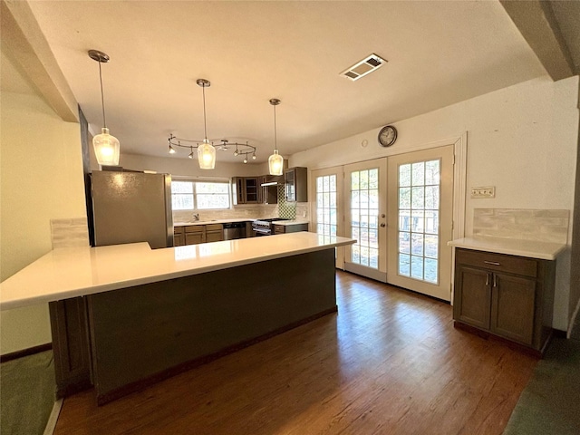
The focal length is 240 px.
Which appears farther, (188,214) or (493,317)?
(188,214)

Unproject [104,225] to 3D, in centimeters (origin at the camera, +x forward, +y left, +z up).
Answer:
(247, 190, -8)

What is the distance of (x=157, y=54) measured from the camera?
168 centimetres

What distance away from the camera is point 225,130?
3453 mm

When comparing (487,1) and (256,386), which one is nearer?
(487,1)

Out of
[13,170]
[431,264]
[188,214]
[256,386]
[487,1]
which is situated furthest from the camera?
[188,214]

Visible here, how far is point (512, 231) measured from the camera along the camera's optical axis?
2.38 metres

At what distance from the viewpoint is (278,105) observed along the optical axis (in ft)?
8.63

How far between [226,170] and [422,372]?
18.0ft

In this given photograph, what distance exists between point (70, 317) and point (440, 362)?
109 inches

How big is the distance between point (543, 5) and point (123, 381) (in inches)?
132

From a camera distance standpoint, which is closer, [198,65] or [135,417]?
[135,417]

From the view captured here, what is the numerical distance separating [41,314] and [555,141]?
4936 mm

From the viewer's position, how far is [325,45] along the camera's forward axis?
5.33 ft

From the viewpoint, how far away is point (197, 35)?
59.1 inches

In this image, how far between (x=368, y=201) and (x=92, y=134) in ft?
13.6

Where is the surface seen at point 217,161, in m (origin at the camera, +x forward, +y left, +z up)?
(5.89, 1.76, 1.36)

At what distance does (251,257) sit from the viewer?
5.75ft

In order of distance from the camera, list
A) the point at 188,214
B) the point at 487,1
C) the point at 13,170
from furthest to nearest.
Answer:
the point at 188,214 > the point at 13,170 > the point at 487,1

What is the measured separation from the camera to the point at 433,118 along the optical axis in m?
2.91

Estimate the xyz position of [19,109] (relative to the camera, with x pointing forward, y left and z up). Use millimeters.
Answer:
(2084, 2340, 937)

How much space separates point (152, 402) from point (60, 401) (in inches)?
24.6

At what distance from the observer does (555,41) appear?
4.97 ft
